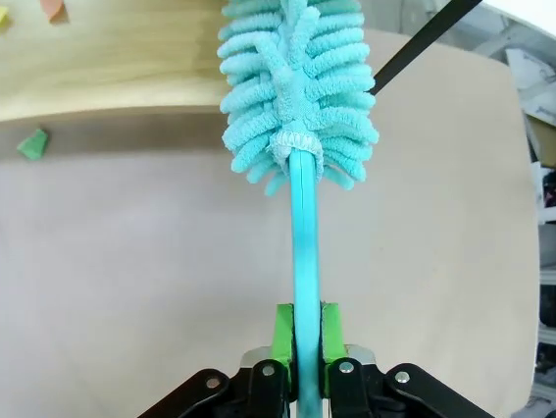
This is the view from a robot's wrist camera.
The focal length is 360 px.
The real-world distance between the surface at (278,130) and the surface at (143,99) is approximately 14.0 centimetres.
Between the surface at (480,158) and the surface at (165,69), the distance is 44.1 centimetres.
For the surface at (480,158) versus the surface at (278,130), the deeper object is the surface at (480,158).
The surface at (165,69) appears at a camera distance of 22.9 centimetres.
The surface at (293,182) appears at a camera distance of 12.7 centimetres.
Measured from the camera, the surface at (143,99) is 22.4 centimetres away.
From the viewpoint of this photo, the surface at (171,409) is 8.5 centimetres away.
